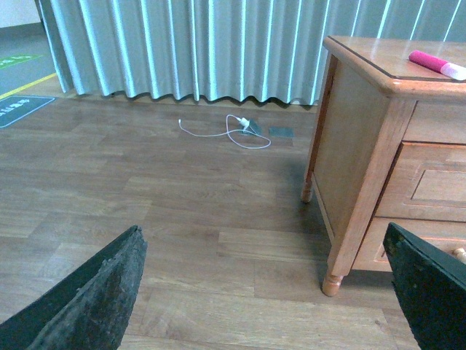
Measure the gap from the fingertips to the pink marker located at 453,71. I estimate 0.442 m.
